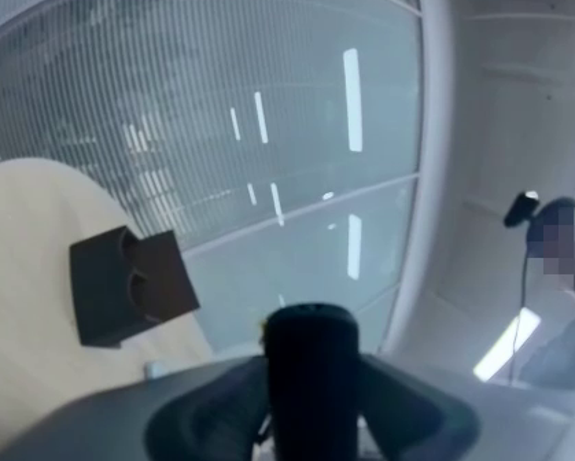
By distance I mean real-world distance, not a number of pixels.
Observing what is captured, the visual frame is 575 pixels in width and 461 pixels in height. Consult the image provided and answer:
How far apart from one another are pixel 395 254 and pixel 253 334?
1261 millimetres

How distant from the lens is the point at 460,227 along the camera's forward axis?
1944mm

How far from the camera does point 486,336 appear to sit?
1717 mm

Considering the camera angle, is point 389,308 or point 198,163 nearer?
point 198,163

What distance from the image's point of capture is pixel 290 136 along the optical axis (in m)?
0.838

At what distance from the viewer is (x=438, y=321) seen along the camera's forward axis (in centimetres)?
241.0

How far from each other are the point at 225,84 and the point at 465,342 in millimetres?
3653

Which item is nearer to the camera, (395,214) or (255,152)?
(255,152)

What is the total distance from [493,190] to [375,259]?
158.8cm

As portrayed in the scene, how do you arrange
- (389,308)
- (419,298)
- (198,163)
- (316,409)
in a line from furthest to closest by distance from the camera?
(419,298)
(389,308)
(198,163)
(316,409)

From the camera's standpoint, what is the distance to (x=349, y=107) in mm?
900

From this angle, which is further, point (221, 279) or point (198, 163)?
point (221, 279)

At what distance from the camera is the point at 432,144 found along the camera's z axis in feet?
4.061

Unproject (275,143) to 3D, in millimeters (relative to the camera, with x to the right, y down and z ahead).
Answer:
(-54, -354, 824)

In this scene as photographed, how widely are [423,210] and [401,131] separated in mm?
716

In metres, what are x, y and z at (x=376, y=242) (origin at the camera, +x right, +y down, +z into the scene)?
(0.624, 0.075, 1.361)

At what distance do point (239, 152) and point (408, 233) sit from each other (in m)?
1.421

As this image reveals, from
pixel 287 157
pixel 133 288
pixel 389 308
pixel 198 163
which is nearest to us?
pixel 133 288

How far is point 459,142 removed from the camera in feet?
4.589

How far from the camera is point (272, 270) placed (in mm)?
1031

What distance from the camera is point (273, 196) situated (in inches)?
35.62

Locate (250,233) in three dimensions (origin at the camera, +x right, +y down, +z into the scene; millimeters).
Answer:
(-162, 14, 907)

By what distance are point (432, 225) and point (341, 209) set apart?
120.9cm
